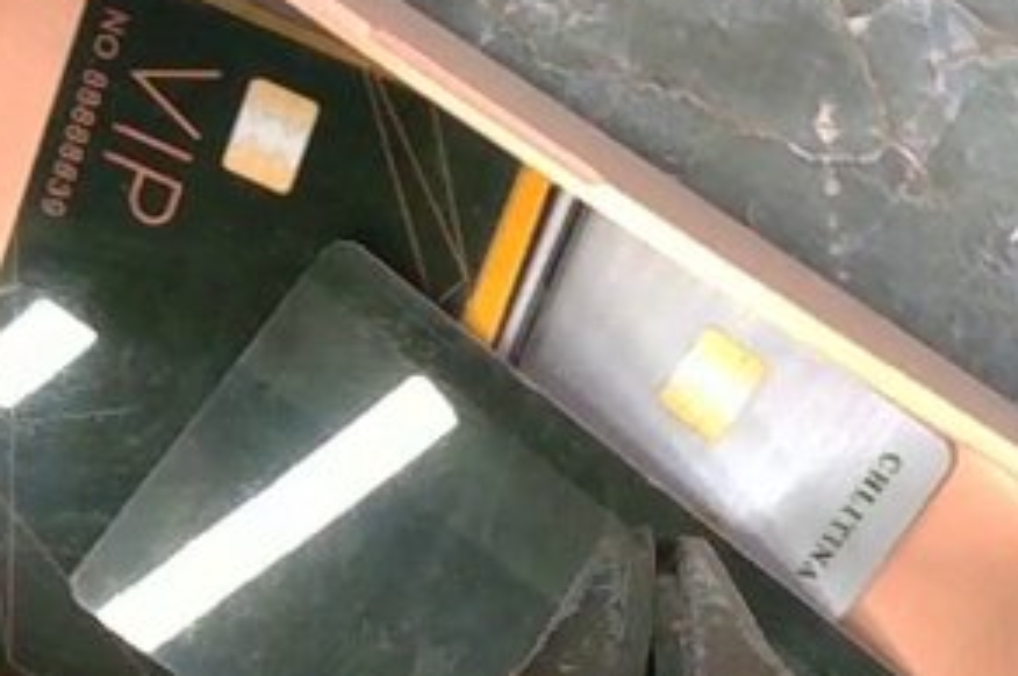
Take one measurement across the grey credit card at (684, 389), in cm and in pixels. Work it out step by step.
True size ≈ 5.0 cm
Opposite edges: (542, 292), (902, 538)
Apparent size = sqrt((902 - 542)^2 + (538 - 292)^2) = 436 px
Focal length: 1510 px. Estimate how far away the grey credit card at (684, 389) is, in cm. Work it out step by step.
Distance = focal length * true size / apparent size = 1510 * 5.0 / 436 = 17.3 cm
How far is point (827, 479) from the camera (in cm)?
17.3
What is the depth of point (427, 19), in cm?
16.4
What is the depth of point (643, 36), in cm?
17.5
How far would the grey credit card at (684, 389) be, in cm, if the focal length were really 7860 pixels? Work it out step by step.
Distance = focal length * true size / apparent size = 7860 * 5.0 / 436 = 90.1 cm
